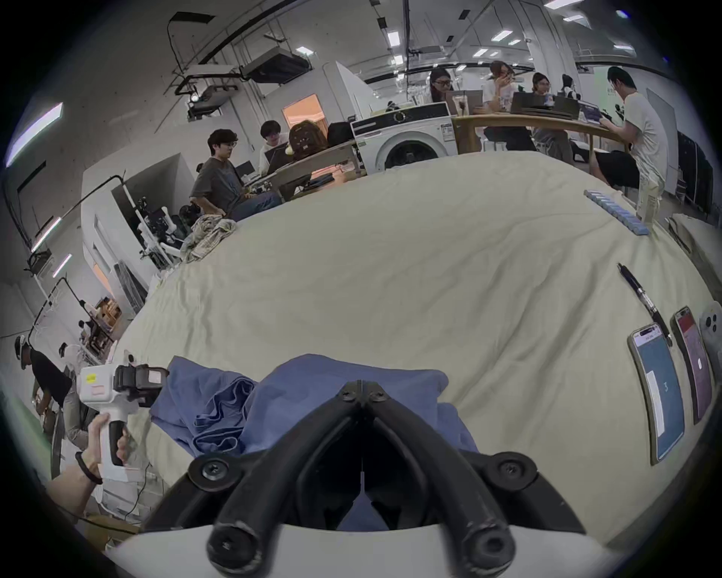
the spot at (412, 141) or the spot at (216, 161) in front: spot at (412, 141)
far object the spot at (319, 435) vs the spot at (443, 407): spot at (443, 407)
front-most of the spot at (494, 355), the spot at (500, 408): spot at (500, 408)
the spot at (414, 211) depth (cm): 42.9
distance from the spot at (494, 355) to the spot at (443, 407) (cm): 6.9
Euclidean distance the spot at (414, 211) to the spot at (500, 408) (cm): 39.8
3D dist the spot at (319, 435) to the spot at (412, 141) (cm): 138.4
